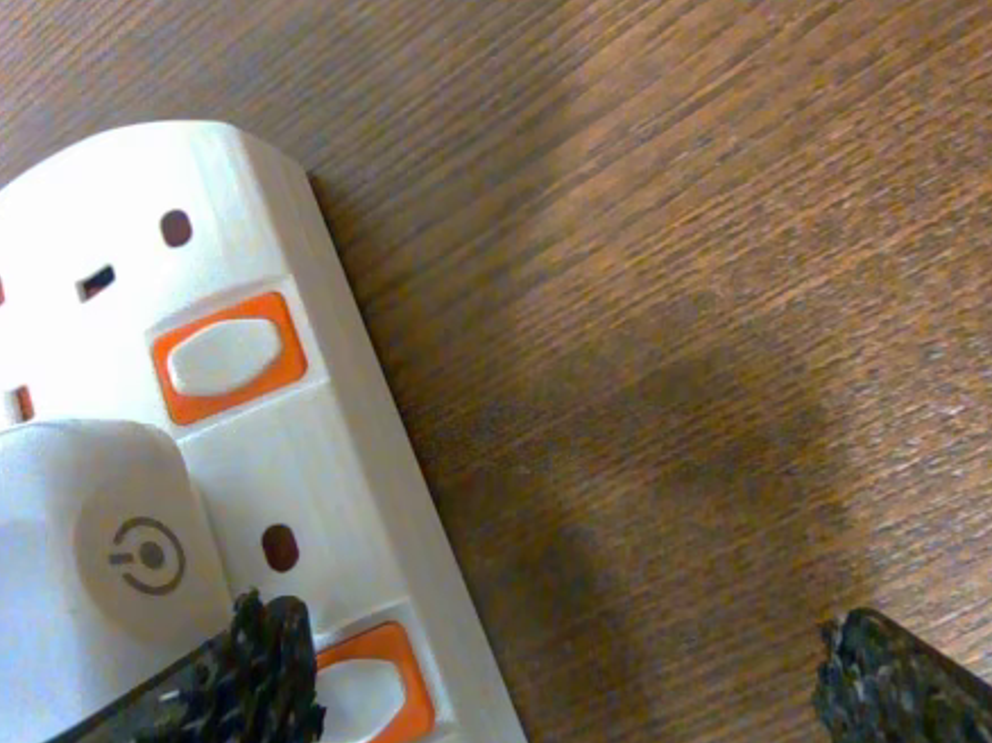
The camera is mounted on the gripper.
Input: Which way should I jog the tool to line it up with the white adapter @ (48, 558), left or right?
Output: left
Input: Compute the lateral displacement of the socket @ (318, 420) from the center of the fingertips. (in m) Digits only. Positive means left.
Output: +0.040
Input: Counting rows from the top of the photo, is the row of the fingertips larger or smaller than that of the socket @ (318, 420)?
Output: larger
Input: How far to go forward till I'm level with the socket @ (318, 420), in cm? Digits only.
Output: 2.5
